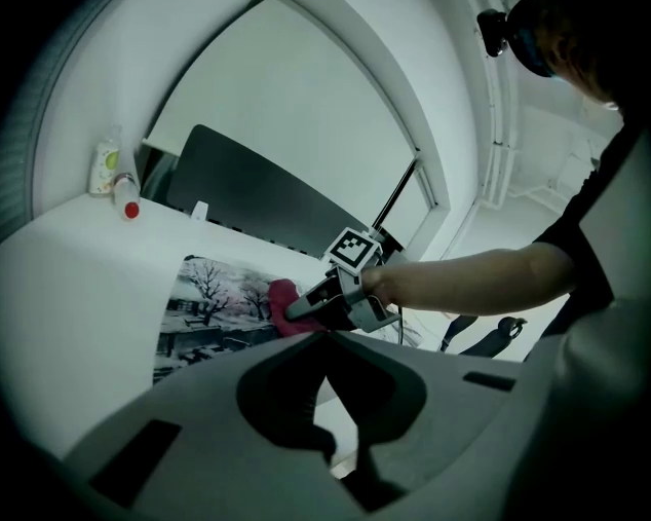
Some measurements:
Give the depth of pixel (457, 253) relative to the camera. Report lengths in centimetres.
215 centimetres
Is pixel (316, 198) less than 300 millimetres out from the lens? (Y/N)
N
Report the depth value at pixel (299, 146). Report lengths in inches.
23 inches
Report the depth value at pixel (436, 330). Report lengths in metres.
0.78 metres
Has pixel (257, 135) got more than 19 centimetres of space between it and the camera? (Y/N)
Y
